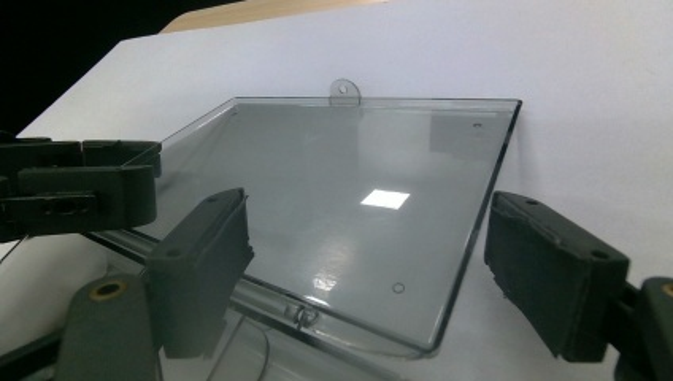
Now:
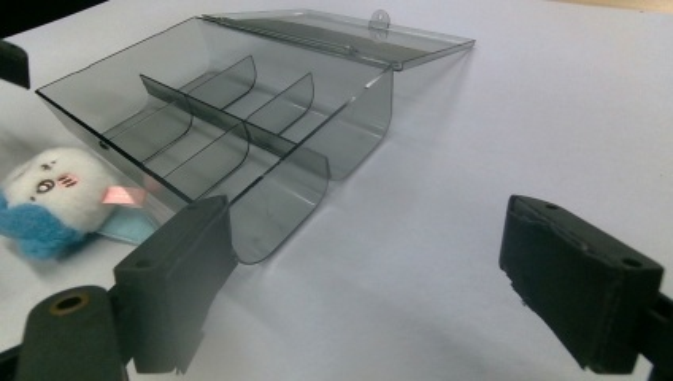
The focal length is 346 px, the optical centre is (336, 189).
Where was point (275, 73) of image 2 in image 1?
hidden
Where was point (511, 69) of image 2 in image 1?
[622, 154]
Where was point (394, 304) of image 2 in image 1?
out of view
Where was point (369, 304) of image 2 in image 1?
out of view
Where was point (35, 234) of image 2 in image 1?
out of view
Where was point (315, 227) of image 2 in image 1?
out of view
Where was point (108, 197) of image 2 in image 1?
out of view
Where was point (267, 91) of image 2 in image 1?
hidden
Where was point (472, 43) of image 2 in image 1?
[515, 107]
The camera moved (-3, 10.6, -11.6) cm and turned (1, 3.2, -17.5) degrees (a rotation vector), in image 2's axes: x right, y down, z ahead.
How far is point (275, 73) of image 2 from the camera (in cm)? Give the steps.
Same point in image 1: hidden, so can't triangulate
Estimated depth ≈ 24.9 cm
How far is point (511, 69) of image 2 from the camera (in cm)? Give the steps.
Same point in image 1: (622, 154)
Lens distortion: small
Corrected for the turn = (622, 154) rotated by (-1, -3.2, 17.5) degrees = (588, 242)
Disparity in y = 242 − 69 = 173 px
Pixels from centre = 242 − 189 = 53 px
Depth = (focal length × move down − pixels from centre × move ahead) / disparity = (346 × 10.6 − 53 × (-11.6)) / 173 = (3667.6 − (-614.8)) / 173 = 4282.4 / 173 = 24.8 cm
